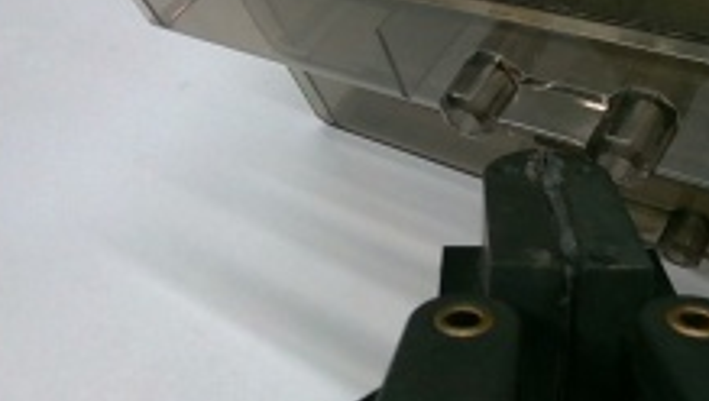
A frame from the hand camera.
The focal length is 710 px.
* **pixel 639,156/pixel 82,370 closer to camera:** Pixel 639,156
* **pixel 435,24/pixel 8,263 closer to camera:** Pixel 435,24
* **pixel 144,250/pixel 490,357 closer to camera:** Pixel 490,357
* **pixel 244,163 depth estimate:** 0.246 meters
